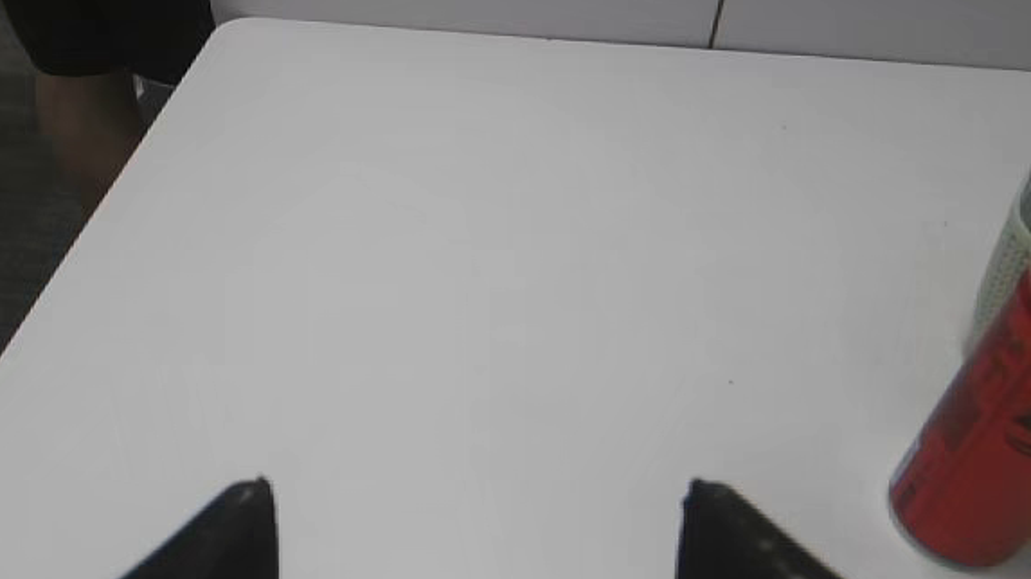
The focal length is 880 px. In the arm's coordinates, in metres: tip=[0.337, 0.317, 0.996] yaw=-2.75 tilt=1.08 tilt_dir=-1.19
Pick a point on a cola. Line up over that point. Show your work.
Cola: pixel (974, 445)
Going straight down, the gripper lands: below the image
Gap right in the image: about 0.194 m
Gap up in the image: about 0.132 m
Image right, in the arm's axes = (cos(yaw), sin(yaw)) = (cos(-2.75), sin(-2.75)) = (-0.924, -0.382)
Image up, in the arm's axes = (-sin(yaw), cos(yaw)) = (0.382, -0.924)
Move = gap right * image right + gap up * image up = 0.194 * (-0.924, -0.382) + 0.132 * (0.382, -0.924) = (-0.129, -0.196) m
Goal = tip + move = (0.337, 0.317) + (-0.129, -0.196) = (0.208, 0.121) m
Length of the move = sqrt((-0.129)^2 + (-0.196)^2) = 0.235 m
Lined up to begin with (within 0.02 m)? 0.235 >= 0.02, so no
